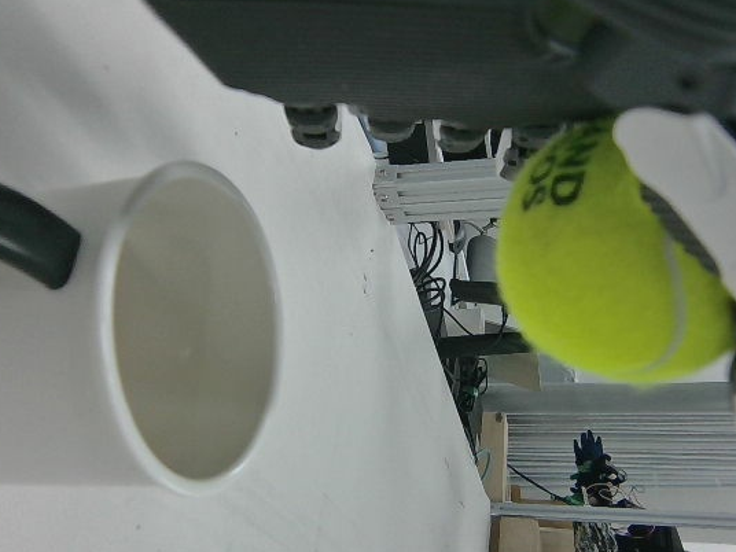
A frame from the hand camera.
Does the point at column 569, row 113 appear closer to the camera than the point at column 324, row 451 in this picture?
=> Yep.
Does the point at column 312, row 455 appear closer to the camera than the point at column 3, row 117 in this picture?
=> Nope.
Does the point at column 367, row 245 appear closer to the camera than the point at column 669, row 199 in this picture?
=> Nope.
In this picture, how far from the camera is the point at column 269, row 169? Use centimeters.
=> The depth is 43.3 centimeters.
